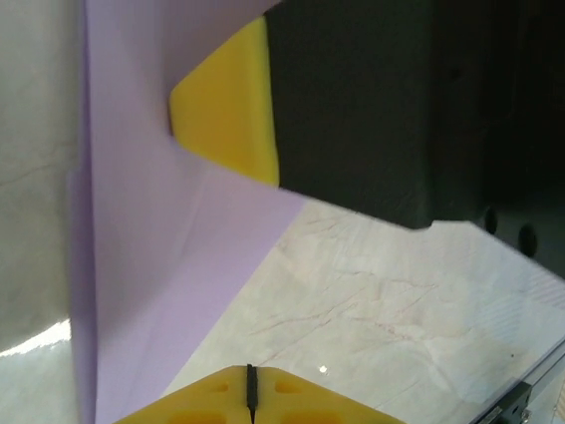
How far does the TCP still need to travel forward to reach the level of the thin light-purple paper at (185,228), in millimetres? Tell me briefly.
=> 44 mm along the approach axis.
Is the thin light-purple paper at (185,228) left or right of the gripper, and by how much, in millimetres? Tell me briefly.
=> That's 21 mm left.
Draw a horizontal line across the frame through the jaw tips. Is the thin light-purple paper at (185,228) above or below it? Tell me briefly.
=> The thin light-purple paper at (185,228) appears above the jaw tips in the frame.
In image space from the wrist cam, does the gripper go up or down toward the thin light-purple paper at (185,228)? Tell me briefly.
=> Up in the wrist-cam view.
